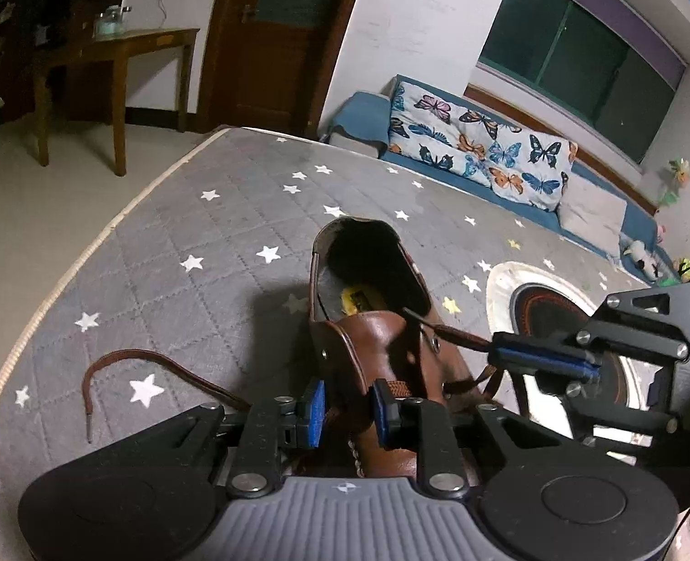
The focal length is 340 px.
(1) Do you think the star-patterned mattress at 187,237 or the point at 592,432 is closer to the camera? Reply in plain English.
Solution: Between the star-patterned mattress at 187,237 and the point at 592,432, the one more in the foreground is the point at 592,432.
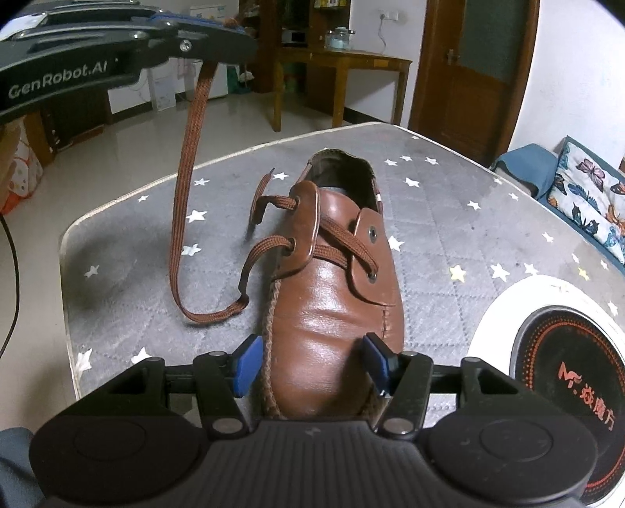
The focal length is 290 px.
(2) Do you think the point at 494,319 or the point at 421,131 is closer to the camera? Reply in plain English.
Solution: Between the point at 494,319 and the point at 421,131, the one more in the foreground is the point at 494,319.
